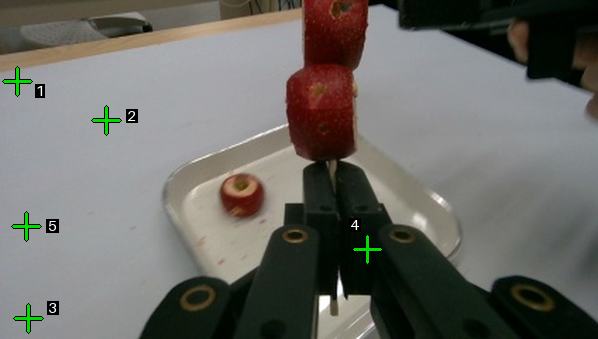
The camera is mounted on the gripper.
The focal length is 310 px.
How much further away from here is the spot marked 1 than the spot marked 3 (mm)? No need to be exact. 147
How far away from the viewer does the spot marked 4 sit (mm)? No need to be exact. 73
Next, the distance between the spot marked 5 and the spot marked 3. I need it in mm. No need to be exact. 63
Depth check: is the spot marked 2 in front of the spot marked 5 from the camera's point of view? no
